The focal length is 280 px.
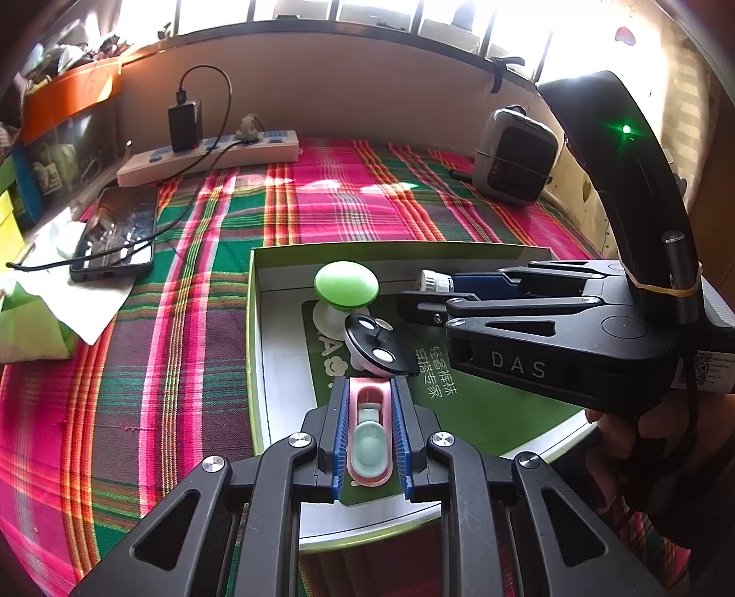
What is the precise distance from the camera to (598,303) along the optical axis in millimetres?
82

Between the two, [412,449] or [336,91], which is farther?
[336,91]

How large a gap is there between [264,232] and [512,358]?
199mm

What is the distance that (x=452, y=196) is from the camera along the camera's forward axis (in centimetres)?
31.5

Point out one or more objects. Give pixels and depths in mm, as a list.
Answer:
- green-lined cardboard box [459, 251]: 189 mm

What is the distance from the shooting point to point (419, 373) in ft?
0.504

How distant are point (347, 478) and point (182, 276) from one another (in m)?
0.168

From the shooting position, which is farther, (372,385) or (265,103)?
(265,103)

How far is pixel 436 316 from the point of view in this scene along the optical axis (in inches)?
5.59

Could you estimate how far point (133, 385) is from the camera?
0.116 m

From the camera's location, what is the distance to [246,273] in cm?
18.0

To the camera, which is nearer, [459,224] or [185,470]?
[185,470]

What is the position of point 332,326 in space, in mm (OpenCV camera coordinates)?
(-19, 8, 155)

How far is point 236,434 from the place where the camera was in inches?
4.59

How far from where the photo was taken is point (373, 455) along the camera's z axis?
0.100 metres

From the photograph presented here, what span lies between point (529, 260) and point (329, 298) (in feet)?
0.596

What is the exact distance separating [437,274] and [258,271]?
0.109 m

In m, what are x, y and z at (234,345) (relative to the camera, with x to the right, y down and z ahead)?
(-0.074, 0.019, 0.146)
